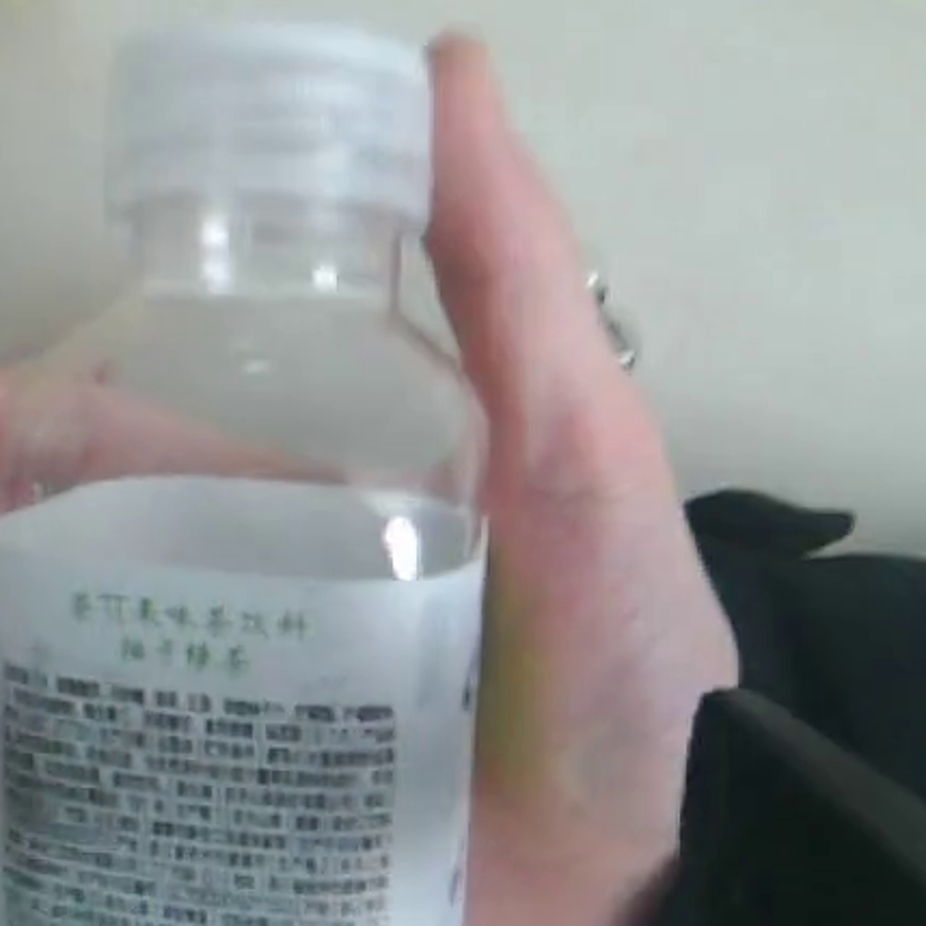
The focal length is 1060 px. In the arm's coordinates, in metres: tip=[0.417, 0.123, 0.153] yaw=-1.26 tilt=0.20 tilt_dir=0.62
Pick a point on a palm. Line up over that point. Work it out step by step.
Palm: pixel (586, 622)
Spot straight below the gripper: (334, 769)
Error right in the image ≈ 0.032 m
Error up in the image ≈ 0.011 m
Image right, in the arm's axes = (cos(yaw), sin(yaw)) = (cos(-1.26), sin(-1.26)) = (0.306, -0.952)
Image up, in the arm's axes = (-sin(yaw), cos(yaw)) = (0.952, 0.306)
Move = error right × image right + error up × image up = 0.032 × (0.306, -0.952) + 0.011 × (0.952, 0.306) = (0.020, -0.027) m
Goal = tip + move = (0.417, 0.123) + (0.020, -0.027) = (0.437, 0.096) m
Length of the move = √(0.020² + (-0.027)²) = 0.034 m
Lined up before moving (within 0.02 m)? 0.034 ≥ 0.02, so no
